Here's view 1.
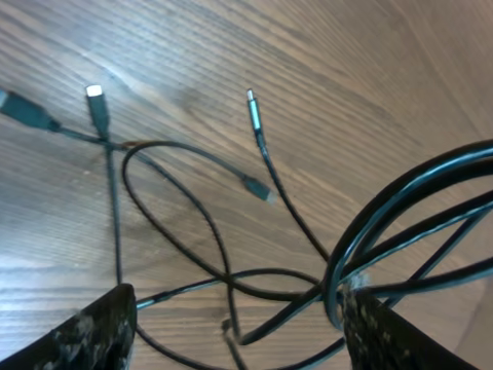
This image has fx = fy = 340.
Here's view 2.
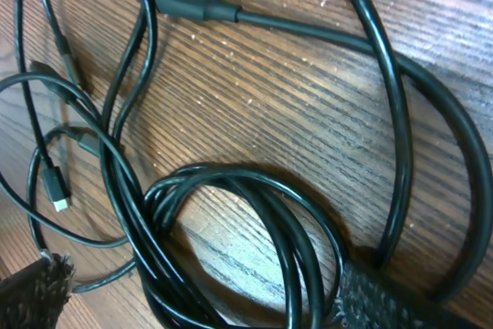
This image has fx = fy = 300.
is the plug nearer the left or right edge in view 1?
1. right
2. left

2

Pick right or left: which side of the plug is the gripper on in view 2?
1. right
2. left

1

